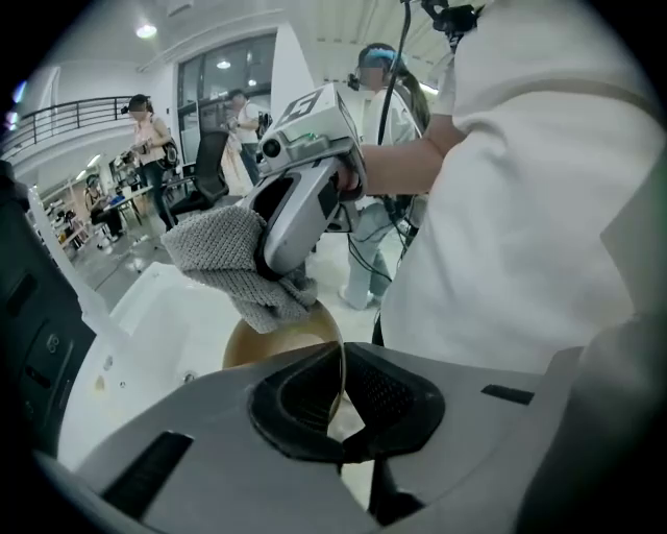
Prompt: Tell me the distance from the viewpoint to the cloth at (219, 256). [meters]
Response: 0.063

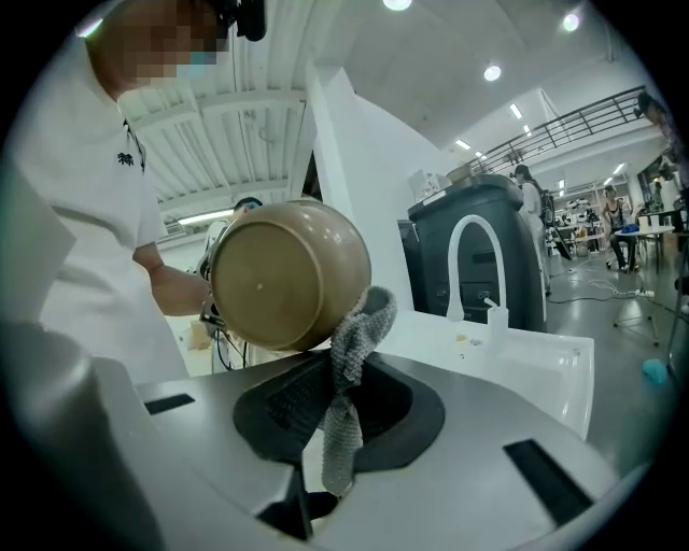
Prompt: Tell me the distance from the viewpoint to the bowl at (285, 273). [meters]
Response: 0.070

